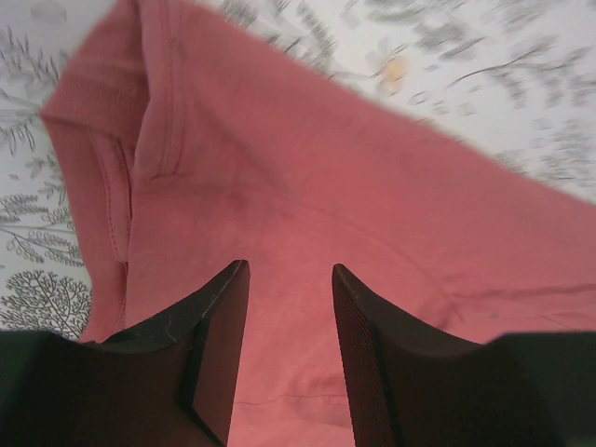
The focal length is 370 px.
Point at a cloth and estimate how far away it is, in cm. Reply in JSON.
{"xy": [208, 153], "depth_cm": 16.6}
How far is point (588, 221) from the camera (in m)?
0.249
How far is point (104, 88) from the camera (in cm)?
14.5
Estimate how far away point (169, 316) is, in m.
0.089
